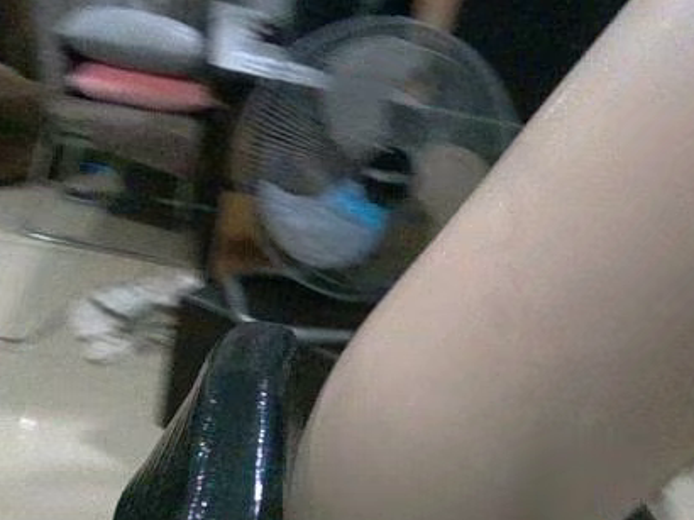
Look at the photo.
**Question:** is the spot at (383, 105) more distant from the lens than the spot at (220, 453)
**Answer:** Yes

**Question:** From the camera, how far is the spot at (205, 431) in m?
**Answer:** 0.063 m

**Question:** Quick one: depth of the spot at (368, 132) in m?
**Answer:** 0.983 m

